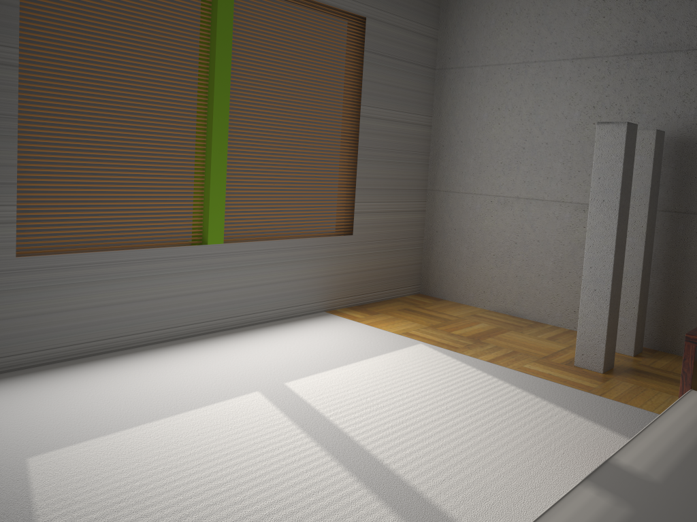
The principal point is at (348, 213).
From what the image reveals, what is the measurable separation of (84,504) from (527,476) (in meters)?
1.80

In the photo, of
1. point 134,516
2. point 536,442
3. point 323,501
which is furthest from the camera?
point 536,442

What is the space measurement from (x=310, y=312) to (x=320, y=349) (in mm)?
938

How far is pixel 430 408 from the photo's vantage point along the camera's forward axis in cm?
330

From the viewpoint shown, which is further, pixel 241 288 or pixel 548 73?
pixel 548 73

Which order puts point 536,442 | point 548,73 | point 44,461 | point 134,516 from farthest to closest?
point 548,73
point 536,442
point 44,461
point 134,516

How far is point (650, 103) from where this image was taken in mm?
4704

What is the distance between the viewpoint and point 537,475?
2.63m

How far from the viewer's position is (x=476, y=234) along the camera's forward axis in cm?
580

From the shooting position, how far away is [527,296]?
17.9ft

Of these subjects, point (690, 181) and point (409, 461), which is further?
point (690, 181)

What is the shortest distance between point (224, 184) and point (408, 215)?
87.5 inches

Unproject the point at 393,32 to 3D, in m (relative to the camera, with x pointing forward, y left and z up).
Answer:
(5.56, -0.41, 1.67)

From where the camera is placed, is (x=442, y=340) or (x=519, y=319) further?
(x=519, y=319)

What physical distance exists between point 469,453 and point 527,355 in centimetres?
172

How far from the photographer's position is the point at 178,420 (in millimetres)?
2961

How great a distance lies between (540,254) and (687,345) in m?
2.98

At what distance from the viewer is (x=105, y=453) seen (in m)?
2.59

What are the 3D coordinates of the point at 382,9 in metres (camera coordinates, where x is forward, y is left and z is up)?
(5.42, -0.30, 1.83)

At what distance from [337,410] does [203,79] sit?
8.24 ft

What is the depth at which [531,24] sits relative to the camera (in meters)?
5.37

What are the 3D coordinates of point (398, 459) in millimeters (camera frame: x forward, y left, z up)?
(2698, -224, -1109)

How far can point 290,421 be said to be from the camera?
9.92 ft
